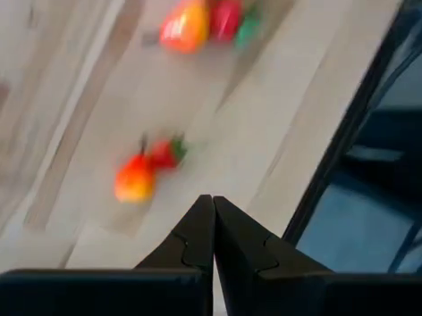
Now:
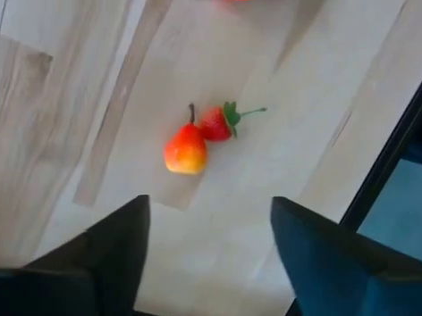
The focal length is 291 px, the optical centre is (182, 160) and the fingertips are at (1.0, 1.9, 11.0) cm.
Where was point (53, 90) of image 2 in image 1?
[9, 118]
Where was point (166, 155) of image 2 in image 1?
[116, 183]
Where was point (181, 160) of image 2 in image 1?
[129, 188]
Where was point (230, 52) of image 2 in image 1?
[179, 92]
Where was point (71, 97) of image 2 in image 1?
[28, 125]
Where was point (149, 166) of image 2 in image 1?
[101, 192]
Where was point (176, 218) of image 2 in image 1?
[124, 244]
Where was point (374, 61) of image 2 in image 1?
[301, 104]
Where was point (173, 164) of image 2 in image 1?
[122, 192]
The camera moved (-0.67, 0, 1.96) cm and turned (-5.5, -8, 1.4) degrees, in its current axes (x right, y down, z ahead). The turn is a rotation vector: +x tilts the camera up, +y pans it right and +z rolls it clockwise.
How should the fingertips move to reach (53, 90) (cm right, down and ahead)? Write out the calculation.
Match in image 1: (9, 118)
Lens distortion: small
Corrected for the turn = (9, 118) rotated by (5.5, 8, -1.4) degrees = (56, 96)
Shift in y = 96 − 90 = 6 px, too small to triangulate
Estimated depth ≈ 20.0 cm
Right of the camera ≈ -9.0 cm
Down from the camera ≈ -4.9 cm
From the fingertips = (right, down, depth) − fingertips = (-9.0, -4.9, 20.0) − (1.0, 1.9, 11.0) = (-10.0, -6.8, 9.0) cm
Would closing now pinch that exact spot? no
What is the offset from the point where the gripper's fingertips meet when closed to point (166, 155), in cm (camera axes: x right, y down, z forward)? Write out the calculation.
Match in image 1: (116, 183)
Lens distortion: small
Corrected for the turn = (116, 183) rotated by (5.5, 8, -1.4) degrees = (158, 156)
Shift in x = 158 − 166 = -8 px, too small to triangulate
Estimated depth ≈ 20.7 cm
Right of the camera = (x − centre x) × depth ÷ focal length = (166 − 182) × 20.7 ÷ 291 = -1.1 cm
Down from the camera = (y − centre y) × depth ÷ focal length = (155 − 160) × 20.7 ÷ 291 = -0.4 cm
From the fingertips = (right, down, depth) − fingertips = (-1.1, -0.4, 20.7) − (1.0, 1.9, 11.0) = (-2.1, -2.3, 9.7) cm
Would closing now pinch that exact spot? no
